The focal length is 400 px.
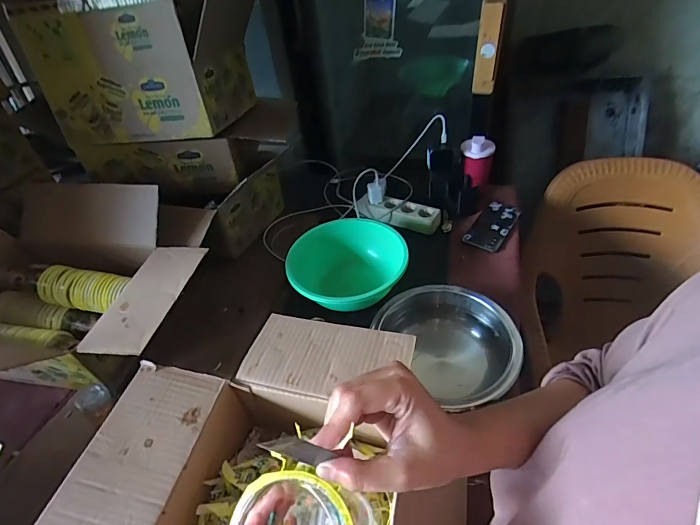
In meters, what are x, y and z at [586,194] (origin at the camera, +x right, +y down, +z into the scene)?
(0.646, -0.186, 1.089)

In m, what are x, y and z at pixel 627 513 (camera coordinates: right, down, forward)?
(0.144, 0.130, 0.207)

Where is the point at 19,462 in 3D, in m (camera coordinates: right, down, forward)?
(-0.512, 0.310, 0.617)

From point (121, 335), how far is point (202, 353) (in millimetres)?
147

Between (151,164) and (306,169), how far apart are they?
419 mm

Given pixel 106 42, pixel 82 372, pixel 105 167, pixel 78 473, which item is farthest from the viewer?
pixel 105 167

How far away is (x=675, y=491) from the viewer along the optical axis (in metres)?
0.194

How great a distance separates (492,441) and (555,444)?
0.040 metres

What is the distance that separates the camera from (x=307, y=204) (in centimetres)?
103.2

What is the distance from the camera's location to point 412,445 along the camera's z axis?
0.244 metres

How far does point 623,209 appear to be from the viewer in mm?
1090

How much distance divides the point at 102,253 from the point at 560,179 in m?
1.120

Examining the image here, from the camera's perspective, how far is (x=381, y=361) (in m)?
0.538

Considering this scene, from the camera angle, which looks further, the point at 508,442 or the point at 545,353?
the point at 545,353

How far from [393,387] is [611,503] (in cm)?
13.0

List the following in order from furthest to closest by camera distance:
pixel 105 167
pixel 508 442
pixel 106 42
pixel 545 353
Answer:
pixel 545 353 → pixel 105 167 → pixel 106 42 → pixel 508 442

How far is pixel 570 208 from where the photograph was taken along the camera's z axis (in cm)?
110.1

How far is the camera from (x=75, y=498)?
1.397 ft

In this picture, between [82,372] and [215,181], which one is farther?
[215,181]

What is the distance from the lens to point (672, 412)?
21.0 centimetres

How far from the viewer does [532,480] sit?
28.1 cm

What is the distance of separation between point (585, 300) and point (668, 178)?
1.260 feet

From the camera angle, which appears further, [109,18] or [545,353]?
[545,353]
